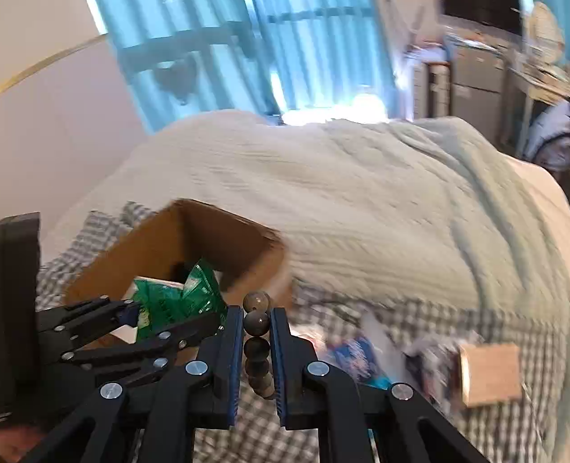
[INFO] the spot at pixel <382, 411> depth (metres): 0.063
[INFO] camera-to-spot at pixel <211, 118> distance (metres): 0.838
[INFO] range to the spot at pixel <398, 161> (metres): 0.603
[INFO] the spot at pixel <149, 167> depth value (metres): 0.708
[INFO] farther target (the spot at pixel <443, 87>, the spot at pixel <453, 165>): spot at pixel <443, 87>
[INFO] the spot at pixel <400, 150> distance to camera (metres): 0.634
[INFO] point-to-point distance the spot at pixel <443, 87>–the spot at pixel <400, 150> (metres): 1.352
